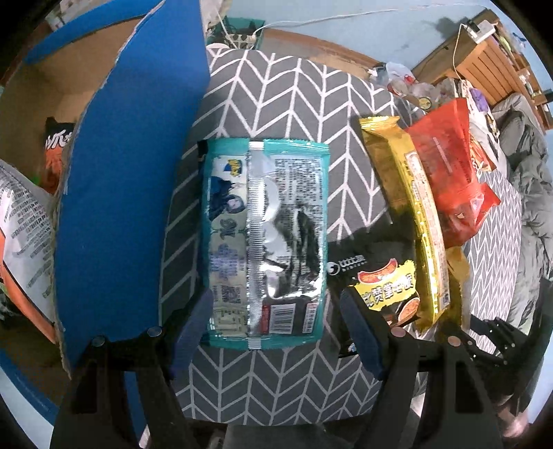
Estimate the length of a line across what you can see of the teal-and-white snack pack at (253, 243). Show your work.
Actual size ≈ 8.4 cm
Edge pixels: (202, 242), (326, 246)
Apparent size = √((326 - 202)² + (246 - 242)²) = 124 px
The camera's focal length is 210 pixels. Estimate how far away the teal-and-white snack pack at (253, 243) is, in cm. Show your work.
Depth = focal length × actual size / apparent size = 210 × 8.4 / 124 = 14.2 cm
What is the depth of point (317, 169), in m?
0.143
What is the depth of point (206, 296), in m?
0.102
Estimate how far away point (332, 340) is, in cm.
16.5
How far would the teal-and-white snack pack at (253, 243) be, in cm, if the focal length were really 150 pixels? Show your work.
Depth = focal length × actual size / apparent size = 150 × 8.4 / 124 = 10.2 cm
